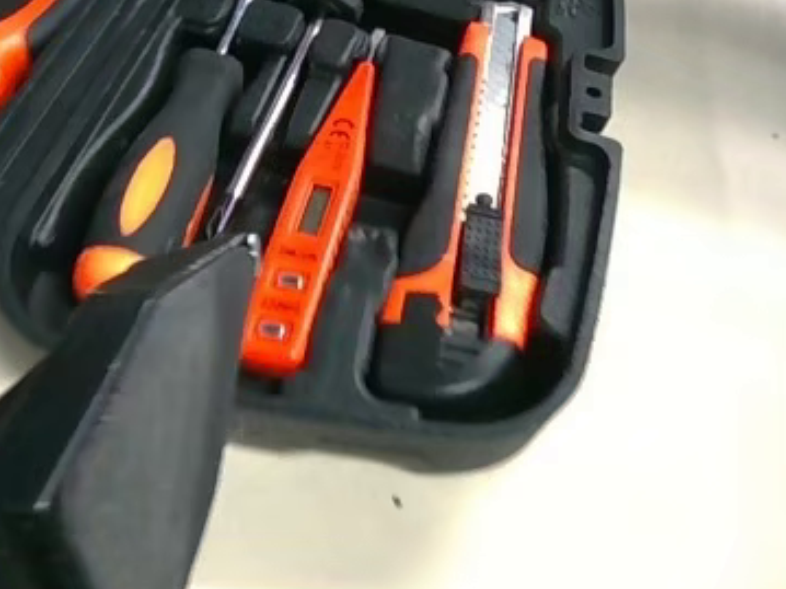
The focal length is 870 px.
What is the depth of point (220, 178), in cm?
23.0
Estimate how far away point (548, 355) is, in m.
0.216
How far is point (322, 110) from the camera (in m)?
0.245
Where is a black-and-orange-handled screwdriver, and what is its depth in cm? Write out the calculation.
Location: (456, 316)
Endpoints: (427, 194), (546, 226)
Apparent size = √((546 − 427)² + (226 − 194)²) = 123 px
True size ≈ 3.3 cm
Depth = focal length × true size / apparent size = 870 × 3.3 / 123 = 23.3 cm
